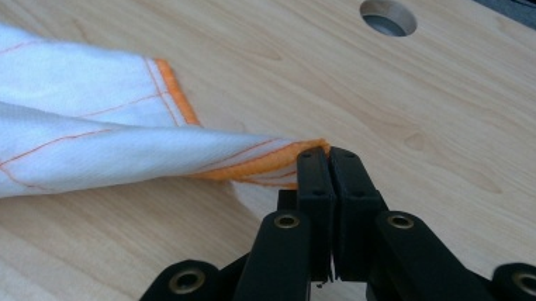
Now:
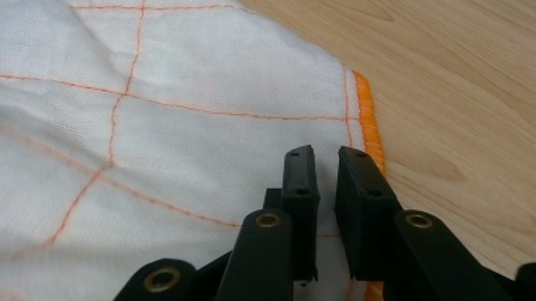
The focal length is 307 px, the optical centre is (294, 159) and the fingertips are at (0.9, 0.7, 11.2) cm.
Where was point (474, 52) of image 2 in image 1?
[342, 82]
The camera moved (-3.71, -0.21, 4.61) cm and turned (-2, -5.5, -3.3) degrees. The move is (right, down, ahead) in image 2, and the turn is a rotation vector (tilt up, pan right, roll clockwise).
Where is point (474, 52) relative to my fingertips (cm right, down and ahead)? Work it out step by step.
In image 1: (342, 82)
Lens distortion: small
Corrected for the turn = (342, 82) rotated by (2, 5.5, 3.3) degrees = (378, 73)
Parallax in x = 378 − 474 = -96 px
Pixels from centre = 378 − 294 = 84 px
Depth = (focal length × move right − pixels from centre × move ahead) / parallax = (307 × (-3.71) − 84 × 4.61) / (-96) = (-1138.97 − 387.24) / (-96) = -1526.21 / (-96) = 15.9 cm
Right of the camera = (x − centre x) × depth / focal length = (474 − 294) × 15.9 / 307 = 9.3 cm
Down from the camera = (y − centre y) × depth / focal length = (52 − 159) × 15.9 / 307 = -5.5 cm
Offset = (right, down, depth) − fingertips = (9.3, -5.5, 15.9) − (0.9, 0.7, 11.2) = (8.4, -6.2, 4.7) cm
Would closing now pinch that exact spot? no
